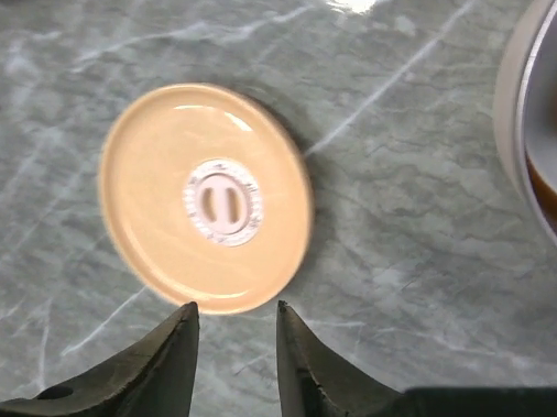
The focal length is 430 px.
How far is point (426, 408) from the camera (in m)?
0.033
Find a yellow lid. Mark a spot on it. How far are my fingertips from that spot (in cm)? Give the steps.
Where the fingertips would meet: at (234, 314), depth ~ 14.9 cm
Yellow lid: at (206, 199), depth ~ 21.3 cm
Ahead = object depth - fingertip depth = 21.3 - 14.9 = 6.4 cm
Right of the fingertips ~ -1.6 cm
Down from the fingertips ~ -4.8 cm
Total distance = sqrt(ahead**2 + right**2 + down**2) = sqrt(6.4**2 + (-1.6)**2 + (-4.8)**2) = 8.2 cm
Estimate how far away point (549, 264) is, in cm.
17.8
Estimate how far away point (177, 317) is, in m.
0.128
